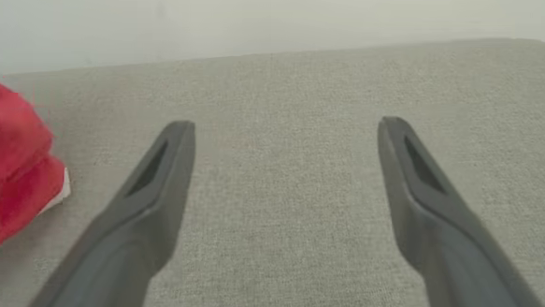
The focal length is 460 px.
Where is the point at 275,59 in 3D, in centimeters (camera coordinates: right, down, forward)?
(0.2, -10.0, 47.5)

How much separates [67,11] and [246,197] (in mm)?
479

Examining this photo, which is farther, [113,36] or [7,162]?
[113,36]

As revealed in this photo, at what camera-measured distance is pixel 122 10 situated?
24.87 inches

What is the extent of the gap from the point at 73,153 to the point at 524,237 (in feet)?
1.040

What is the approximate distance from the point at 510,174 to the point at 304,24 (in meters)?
0.409

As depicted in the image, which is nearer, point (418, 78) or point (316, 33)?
point (418, 78)

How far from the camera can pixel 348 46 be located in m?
0.657

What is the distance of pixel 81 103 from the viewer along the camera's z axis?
0.417m

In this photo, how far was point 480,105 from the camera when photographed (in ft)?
1.227

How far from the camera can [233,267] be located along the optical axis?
0.869 feet

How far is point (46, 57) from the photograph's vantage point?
26.44 inches

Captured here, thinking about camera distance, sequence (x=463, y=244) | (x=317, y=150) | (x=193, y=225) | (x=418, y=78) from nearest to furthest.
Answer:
(x=463, y=244) → (x=193, y=225) → (x=317, y=150) → (x=418, y=78)

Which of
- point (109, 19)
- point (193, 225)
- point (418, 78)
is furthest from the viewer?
point (109, 19)

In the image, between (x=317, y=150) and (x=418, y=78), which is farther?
(x=418, y=78)

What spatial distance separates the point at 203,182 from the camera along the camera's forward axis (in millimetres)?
318

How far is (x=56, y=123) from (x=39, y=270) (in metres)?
0.158

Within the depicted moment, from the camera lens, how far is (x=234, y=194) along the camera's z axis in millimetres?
306

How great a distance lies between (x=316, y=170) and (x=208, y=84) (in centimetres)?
16.4

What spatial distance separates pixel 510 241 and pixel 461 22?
466 mm

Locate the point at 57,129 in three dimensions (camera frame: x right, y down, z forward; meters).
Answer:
(-0.177, -0.020, 0.383)

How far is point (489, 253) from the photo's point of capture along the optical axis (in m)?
0.072

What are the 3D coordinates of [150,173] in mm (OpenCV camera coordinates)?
(-26, 4, 98)
